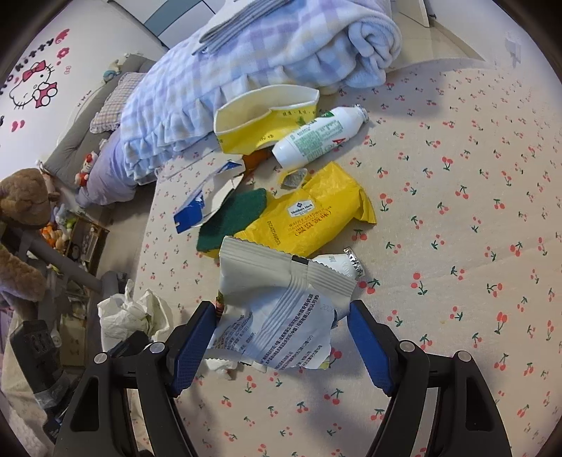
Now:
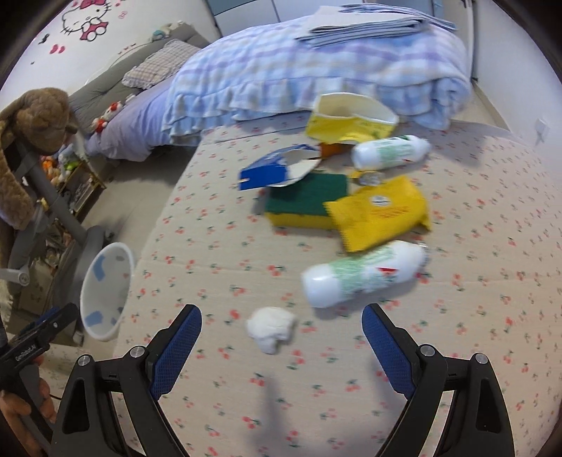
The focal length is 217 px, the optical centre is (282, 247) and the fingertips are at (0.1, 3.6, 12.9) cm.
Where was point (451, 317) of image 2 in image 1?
[412, 330]
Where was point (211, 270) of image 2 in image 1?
[178, 310]
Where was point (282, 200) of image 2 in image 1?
[208, 236]
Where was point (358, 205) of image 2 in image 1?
[270, 226]
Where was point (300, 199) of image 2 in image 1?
[222, 231]
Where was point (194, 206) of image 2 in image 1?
[159, 250]
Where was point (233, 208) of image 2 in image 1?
[185, 246]
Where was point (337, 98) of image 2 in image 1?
[239, 104]
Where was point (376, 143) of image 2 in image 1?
[293, 136]
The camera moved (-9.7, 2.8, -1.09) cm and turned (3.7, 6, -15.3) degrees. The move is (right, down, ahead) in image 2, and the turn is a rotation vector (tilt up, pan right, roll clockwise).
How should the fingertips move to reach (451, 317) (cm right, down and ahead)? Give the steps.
Same point in image 1: (412, 330)
Lens distortion: too large to triangulate
Depth by eye ≈ 15.2 cm
Right of the camera ≈ 16.0 cm
Down from the camera ≈ 6.6 cm
Offset = (right, down, depth) - fingertips = (16.0, 6.6, 15.2) - (0.1, 3.6, 12.9) = (15.9, 3.0, 2.3) cm
Is that point where the fingertips would close? no
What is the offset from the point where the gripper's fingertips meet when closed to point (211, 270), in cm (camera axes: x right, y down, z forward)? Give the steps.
Same point in image 1: (178, 310)
Lens distortion: too large to triangulate
Depth by eye ≈ 24.0 cm
Right of the camera ≈ -8.2 cm
Down from the camera ≈ 2.7 cm
Offset = (right, down, depth) - fingertips = (-8.2, 2.7, 24.0) - (0.1, 3.6, 12.9) = (-8.3, -0.9, 11.1) cm
Is that point where the fingertips would close? no
